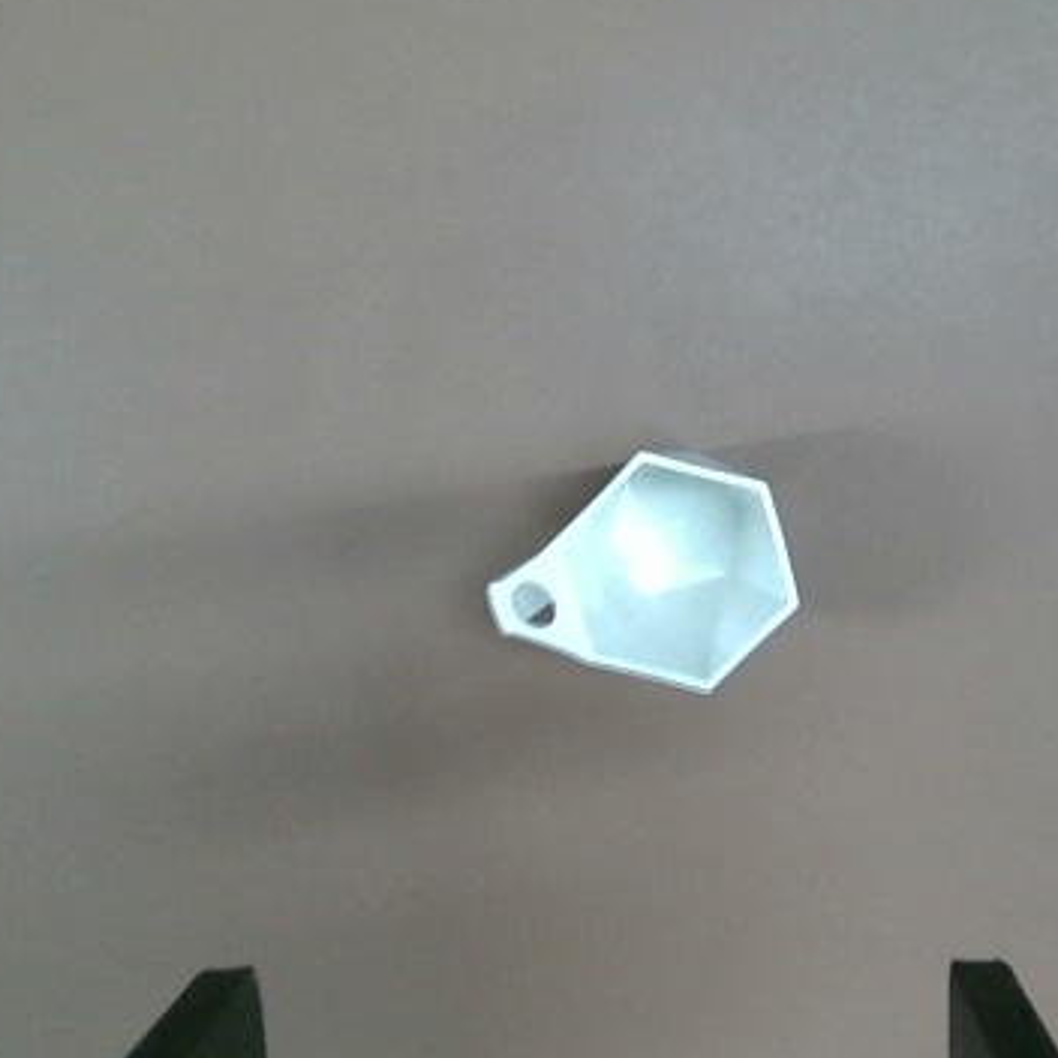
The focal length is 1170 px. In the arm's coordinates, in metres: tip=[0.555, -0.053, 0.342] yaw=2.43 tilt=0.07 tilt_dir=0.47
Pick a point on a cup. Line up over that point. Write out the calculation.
Cup: pixel (671, 575)
Going straight down, the gripper lands at: (669, 566)
Gap right in the image ≈ 0.001 m
Gap up in the image ≈ -0.004 m
Image right, in the arm's axes = (cos(yaw), sin(yaw)) = (cos(2.43), sin(2.43)) = (-0.757, 0.653)
Image up, in the arm's axes = (-sin(yaw), cos(yaw)) = (-0.653, -0.757)
Move = gap right * image right + gap up * image up = 0.001 * (-0.757, 0.653) + (-0.004) * (-0.653, -0.757) = (0.002, 0.004) m
Goal = tip + move = (0.555, -0.053) + (0.002, 0.004) = (0.557, -0.049) m
Distance to move = sqrt(0.002^2 + 0.004^2) = 0.004 m
Lined up to begin with (within 0.02 m)? 0.004 < 0.02, so yes
